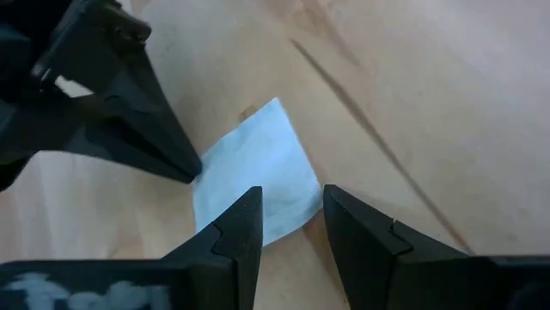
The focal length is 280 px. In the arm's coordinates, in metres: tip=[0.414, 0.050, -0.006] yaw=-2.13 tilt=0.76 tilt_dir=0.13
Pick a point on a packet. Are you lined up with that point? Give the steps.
Packet: pixel (288, 202)
Where the gripper would land, going straight down: (302, 202)
Offset right in the picture ≈ -0.006 m
Offset up in the picture ≈ 0.000 m
Picture right, in the arm's axes = (cos(yaw), sin(yaw)) = (cos(-2.13), sin(-2.13)) = (-0.531, -0.848)
Picture up, in the arm's axes = (-sin(yaw), cos(yaw)) = (0.848, -0.531)
Move = offset right × picture right + offset up × picture up = -0.006 × (-0.531, -0.848) + 0.000 × (0.848, -0.531) = (0.003, 0.005) m
Goal = tip + move = (0.414, 0.050) + (0.003, 0.005) = (0.417, 0.055) m
Length of the move = √(0.003² + 0.005²) = 0.006 m
Lined up (within 0.02 m)? 0.006 < 0.02, so yes
